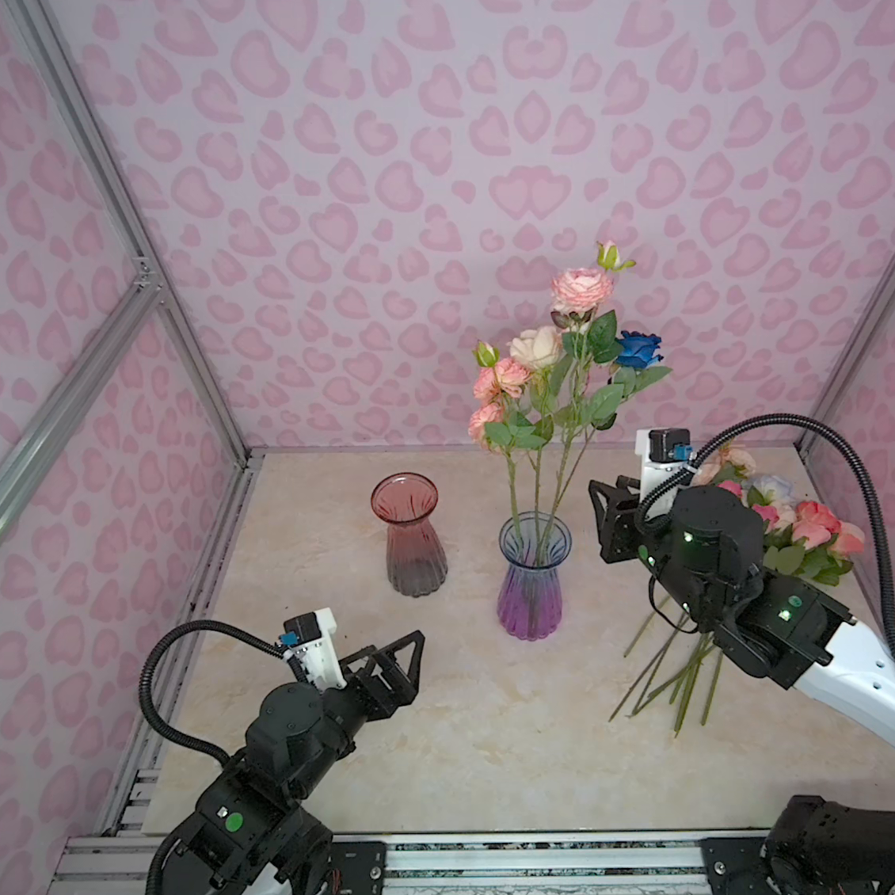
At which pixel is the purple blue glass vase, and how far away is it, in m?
(535, 545), 0.869 m
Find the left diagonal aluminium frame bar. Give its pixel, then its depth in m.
(91, 369), 0.786 m
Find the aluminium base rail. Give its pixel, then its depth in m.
(71, 875), 0.772 m
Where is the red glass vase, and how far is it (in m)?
(417, 565), 0.939 m
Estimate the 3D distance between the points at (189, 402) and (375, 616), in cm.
53.4
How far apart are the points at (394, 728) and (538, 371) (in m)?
0.554
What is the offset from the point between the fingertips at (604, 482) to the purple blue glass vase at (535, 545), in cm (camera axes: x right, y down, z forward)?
-6.8, 8.7, 17.7
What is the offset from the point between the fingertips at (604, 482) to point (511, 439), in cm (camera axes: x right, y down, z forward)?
-10.7, -5.7, 6.8
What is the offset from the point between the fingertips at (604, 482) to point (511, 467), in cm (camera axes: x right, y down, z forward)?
-10.6, -2.3, 10.1
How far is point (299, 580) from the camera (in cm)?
103.9
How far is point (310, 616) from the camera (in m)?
0.663
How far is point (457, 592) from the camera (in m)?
1.021
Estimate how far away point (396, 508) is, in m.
0.912
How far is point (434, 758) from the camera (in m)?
0.846
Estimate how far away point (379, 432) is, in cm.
124.1
